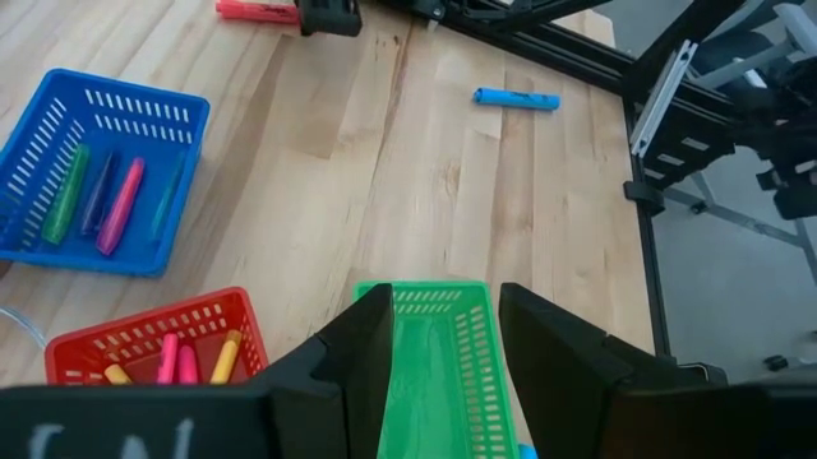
what correction lines the end effector up with the blue basket at x=106, y=114? horizontal and vertical
[meters] Return JSON. Count right and down as positive.
=> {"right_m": -0.267, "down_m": -0.032}
what correction lines the end effector up with the red basket at x=123, y=342? horizontal and vertical
[meters] Return JSON. Positive means right and down.
=> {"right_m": -0.202, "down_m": 0.105}
what correction lines the end effector up with the pink marker at x=171, y=339? horizontal and vertical
[meters] Return JSON. Count right and down as positive.
=> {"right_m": -0.177, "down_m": 0.111}
In the eye-in-hand camera, how far vertically is the green basket at x=449, y=415 from the gripper's approach line (meters)? Return JSON. Count down as positive.
=> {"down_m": 0.203}
